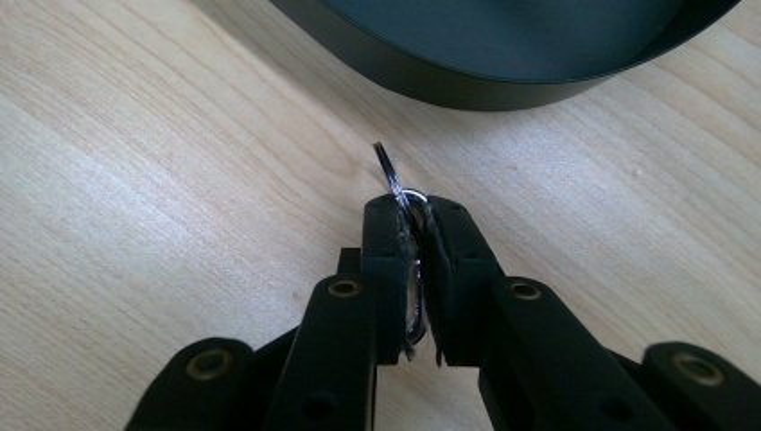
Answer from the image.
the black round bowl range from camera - 0.119 metres
